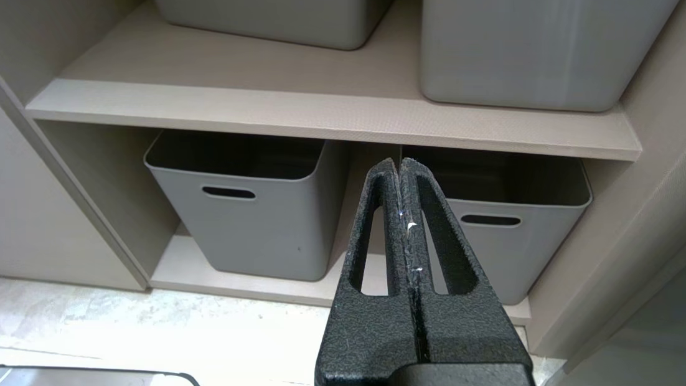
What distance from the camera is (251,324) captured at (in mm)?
770

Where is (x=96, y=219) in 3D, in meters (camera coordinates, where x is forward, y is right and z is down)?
(0.641, -0.382, 0.040)

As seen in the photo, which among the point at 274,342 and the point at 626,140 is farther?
the point at 274,342

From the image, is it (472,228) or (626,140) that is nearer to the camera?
(626,140)

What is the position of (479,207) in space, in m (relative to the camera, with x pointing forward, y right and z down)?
(0.518, 0.177, 0.018)

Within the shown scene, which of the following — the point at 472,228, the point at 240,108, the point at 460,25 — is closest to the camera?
the point at 460,25

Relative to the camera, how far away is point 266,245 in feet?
2.270

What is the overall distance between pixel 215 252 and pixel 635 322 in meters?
0.637

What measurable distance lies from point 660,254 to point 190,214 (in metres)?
0.641

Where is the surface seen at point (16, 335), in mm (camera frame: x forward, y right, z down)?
(761, -592, 259)

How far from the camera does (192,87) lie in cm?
51.5

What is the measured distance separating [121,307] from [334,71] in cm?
62.1

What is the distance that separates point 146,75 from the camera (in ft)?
1.754

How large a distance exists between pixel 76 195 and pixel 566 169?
71.3cm

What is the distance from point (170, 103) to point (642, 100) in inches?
21.16

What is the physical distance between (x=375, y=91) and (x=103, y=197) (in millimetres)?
457

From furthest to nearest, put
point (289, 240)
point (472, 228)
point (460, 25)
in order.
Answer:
point (289, 240)
point (472, 228)
point (460, 25)

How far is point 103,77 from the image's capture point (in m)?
0.535

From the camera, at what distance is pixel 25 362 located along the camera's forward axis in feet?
2.388

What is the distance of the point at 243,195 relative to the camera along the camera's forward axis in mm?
606

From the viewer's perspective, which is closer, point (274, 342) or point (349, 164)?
point (274, 342)

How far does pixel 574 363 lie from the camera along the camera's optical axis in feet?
1.847

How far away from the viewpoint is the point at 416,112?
0.467 m
